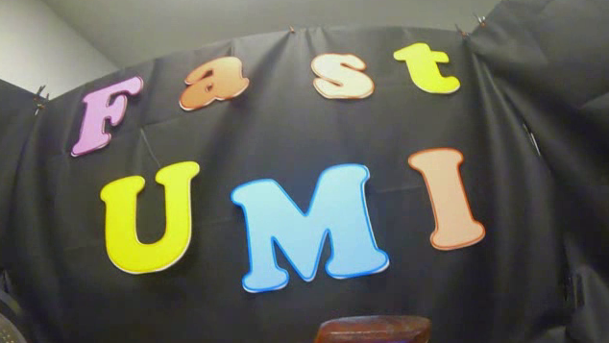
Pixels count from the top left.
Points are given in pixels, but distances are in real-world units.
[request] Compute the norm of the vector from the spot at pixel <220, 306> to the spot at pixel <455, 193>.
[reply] The distance is about 69.3 centimeters.
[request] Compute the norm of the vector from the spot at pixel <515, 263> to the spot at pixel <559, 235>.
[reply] The distance is about 17.6 centimeters.
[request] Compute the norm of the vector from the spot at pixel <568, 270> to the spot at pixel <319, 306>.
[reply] The distance is about 70.6 centimeters.
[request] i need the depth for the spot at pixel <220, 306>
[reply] It's about 65.1 centimeters away.
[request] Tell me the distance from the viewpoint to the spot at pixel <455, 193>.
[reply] About 75.0 centimeters.
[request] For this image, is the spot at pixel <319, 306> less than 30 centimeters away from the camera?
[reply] No
